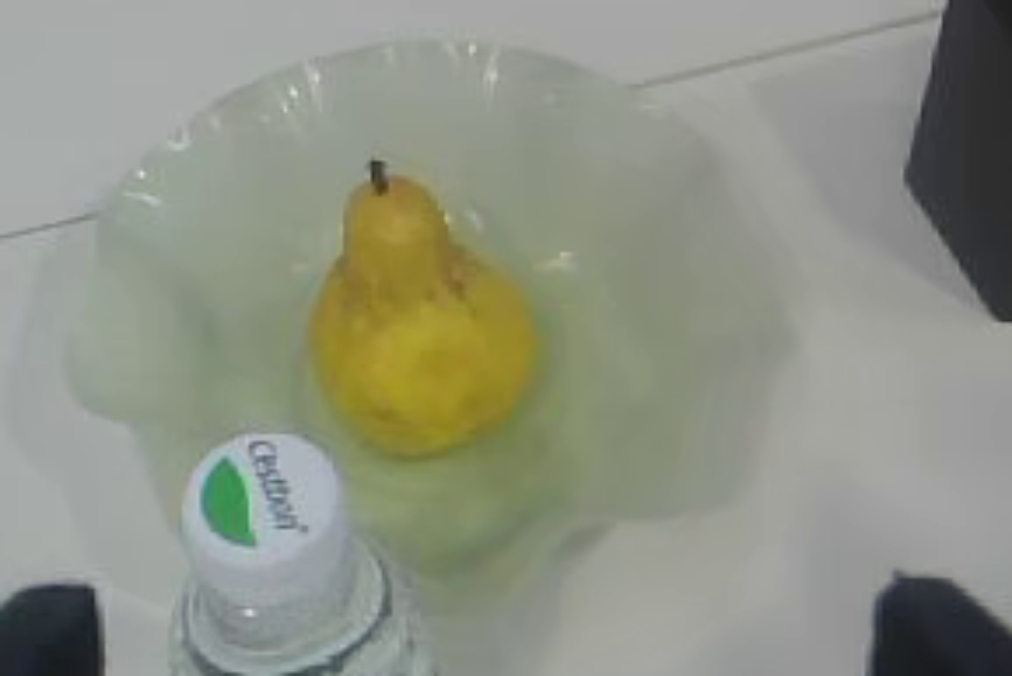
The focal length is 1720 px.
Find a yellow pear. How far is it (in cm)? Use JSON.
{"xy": [421, 334], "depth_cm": 51.0}
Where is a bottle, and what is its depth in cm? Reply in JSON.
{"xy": [302, 674], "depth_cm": 35.7}
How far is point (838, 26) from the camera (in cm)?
67.5
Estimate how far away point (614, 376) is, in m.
0.567
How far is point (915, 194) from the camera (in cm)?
61.5
